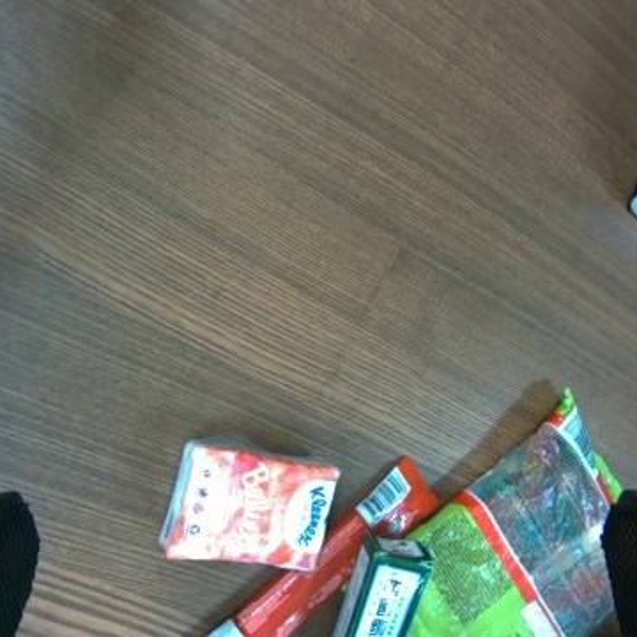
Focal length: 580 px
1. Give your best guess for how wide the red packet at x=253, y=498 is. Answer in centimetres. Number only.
4.9
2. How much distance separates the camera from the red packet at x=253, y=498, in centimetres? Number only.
26.1
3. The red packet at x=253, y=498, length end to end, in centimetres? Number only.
7.2
